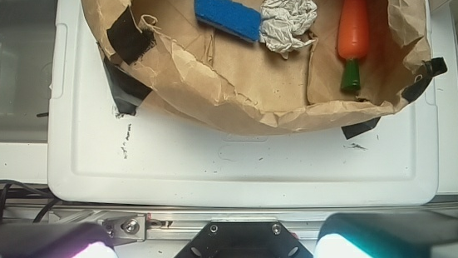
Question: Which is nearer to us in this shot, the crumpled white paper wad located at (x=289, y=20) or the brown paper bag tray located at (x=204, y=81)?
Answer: The brown paper bag tray

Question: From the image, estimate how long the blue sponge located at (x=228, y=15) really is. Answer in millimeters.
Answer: 70 mm

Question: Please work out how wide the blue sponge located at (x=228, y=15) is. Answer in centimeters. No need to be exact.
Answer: 3 cm

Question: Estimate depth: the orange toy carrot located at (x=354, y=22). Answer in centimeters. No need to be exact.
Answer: 27 cm

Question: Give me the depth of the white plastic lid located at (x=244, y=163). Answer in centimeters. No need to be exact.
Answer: 28 cm

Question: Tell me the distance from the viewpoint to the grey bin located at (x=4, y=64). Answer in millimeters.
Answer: 369 mm

